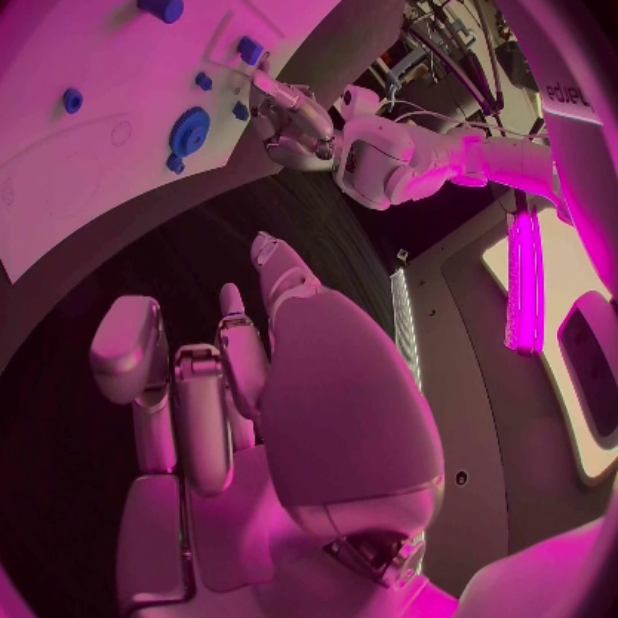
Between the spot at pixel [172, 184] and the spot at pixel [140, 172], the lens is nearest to the spot at pixel [140, 172].
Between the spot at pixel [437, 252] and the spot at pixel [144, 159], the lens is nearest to the spot at pixel [144, 159].
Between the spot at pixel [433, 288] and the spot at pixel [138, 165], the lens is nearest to the spot at pixel [138, 165].
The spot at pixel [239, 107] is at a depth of ten inches.
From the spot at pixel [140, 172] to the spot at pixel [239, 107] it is seven inches.
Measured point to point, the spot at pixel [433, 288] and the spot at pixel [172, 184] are one hundred six inches apart.
